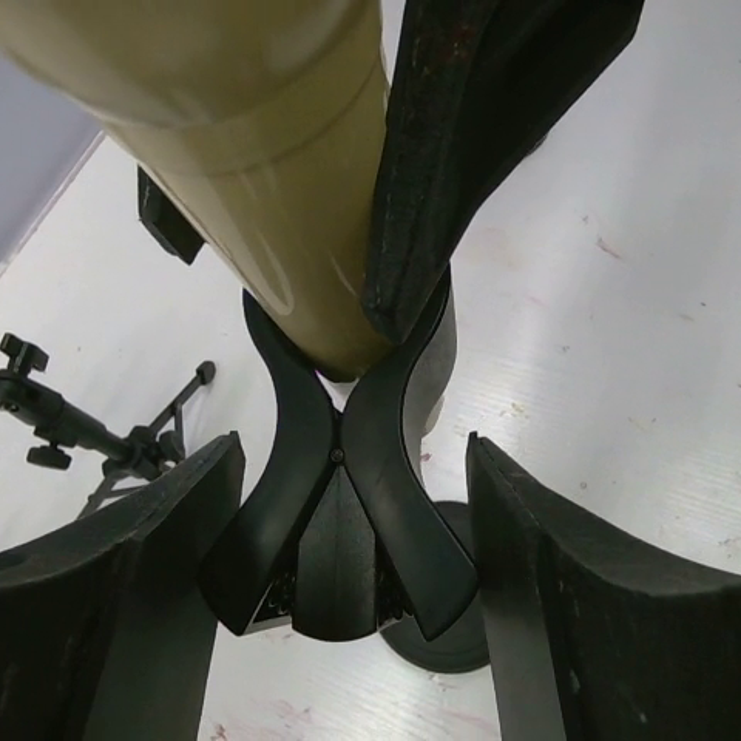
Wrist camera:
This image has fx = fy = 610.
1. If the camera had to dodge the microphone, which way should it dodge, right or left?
right
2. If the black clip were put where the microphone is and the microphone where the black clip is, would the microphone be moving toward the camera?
no
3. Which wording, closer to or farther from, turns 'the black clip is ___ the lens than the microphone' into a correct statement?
farther from
